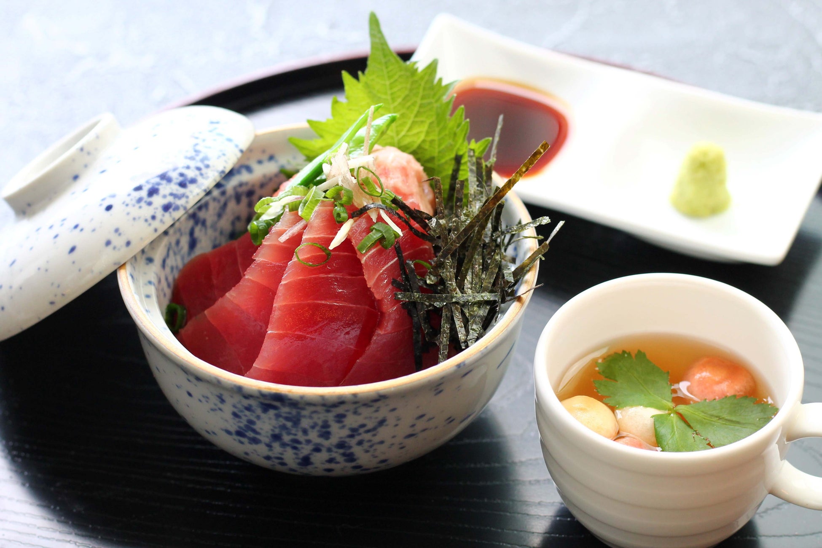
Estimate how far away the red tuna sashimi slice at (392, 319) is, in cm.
62.1
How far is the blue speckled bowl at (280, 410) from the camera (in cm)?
59.7
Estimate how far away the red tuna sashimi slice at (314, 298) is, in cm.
61.6
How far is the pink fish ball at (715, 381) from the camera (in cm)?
62.0
